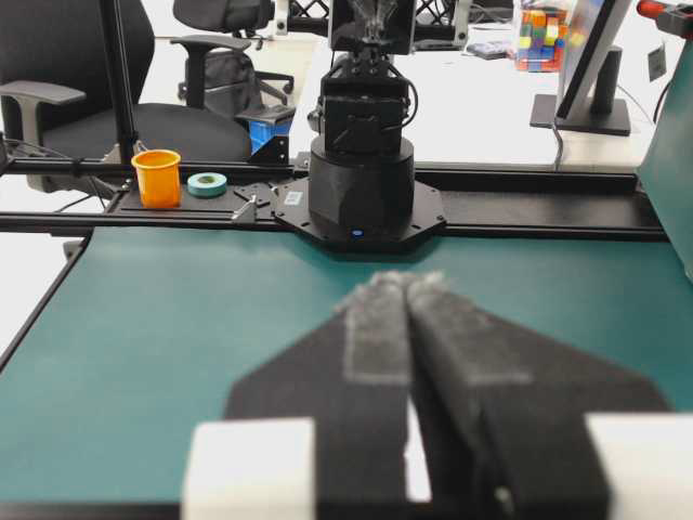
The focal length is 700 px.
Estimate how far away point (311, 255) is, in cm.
75.2
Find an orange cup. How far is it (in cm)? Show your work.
Location: (157, 178)
Opposite edges: (138, 179), (180, 178)
Apparent size = sqrt((180 - 138)**2 + (179 - 178)**2) = 42 px
Actual size ~ 4.8 cm
Depth = focal length * actual size / apparent size = 700 * 4.8 / 42 = 80.0 cm
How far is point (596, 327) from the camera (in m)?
0.66
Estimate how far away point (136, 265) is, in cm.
71.6
